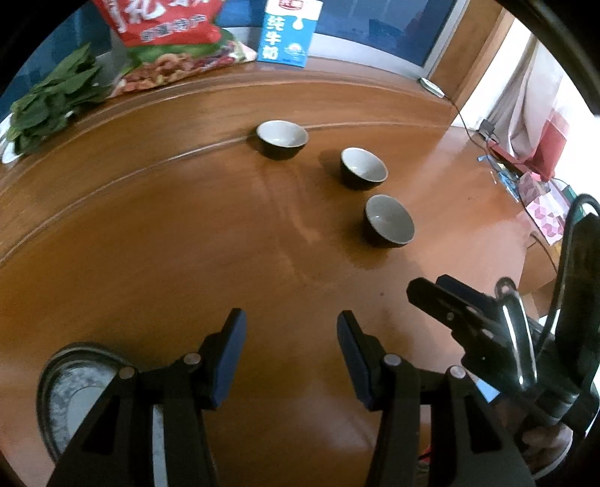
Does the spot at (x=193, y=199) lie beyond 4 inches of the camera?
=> yes
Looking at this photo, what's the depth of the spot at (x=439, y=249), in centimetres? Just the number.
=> 25.2
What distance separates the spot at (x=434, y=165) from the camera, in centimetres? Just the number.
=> 35.5
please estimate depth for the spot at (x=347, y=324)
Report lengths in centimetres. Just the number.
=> 10.0
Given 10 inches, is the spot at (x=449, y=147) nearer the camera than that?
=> no
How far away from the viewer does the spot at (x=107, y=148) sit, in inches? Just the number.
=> 6.4
